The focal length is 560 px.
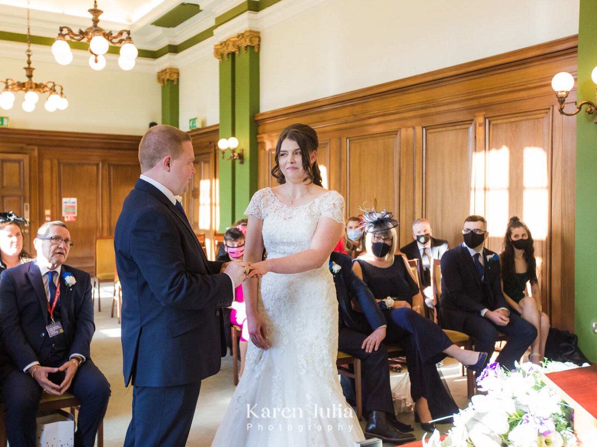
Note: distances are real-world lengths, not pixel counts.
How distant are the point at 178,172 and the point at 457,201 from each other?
4.55 metres

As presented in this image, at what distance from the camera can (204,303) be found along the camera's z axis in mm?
2079

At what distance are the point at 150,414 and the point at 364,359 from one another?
2.05m

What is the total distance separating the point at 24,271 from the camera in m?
3.30

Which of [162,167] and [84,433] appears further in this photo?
[84,433]

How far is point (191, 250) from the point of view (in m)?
2.16

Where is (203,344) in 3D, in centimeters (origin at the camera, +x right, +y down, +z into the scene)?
(-38, 48, 220)

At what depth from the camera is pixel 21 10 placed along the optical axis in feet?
34.8

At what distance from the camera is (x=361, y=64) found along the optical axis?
7396 millimetres

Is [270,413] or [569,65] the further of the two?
[569,65]

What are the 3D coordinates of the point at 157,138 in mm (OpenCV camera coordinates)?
(-539, -327, 2130)

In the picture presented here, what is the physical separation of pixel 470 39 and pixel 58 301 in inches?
191

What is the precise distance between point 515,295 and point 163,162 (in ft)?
12.5

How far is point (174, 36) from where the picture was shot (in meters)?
11.7

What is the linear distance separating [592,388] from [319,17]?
7512 millimetres

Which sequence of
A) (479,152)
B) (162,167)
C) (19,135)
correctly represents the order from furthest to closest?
(19,135) > (479,152) > (162,167)

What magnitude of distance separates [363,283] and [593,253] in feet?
6.87

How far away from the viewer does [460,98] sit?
6.05 meters

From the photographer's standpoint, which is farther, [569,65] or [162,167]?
[569,65]

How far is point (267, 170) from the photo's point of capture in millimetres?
9314

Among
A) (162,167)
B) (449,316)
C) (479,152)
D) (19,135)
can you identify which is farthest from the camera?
(19,135)

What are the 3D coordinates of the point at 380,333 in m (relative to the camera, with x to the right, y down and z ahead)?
(0.57, 0.76, 3.87)

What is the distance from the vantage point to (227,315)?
5185 mm
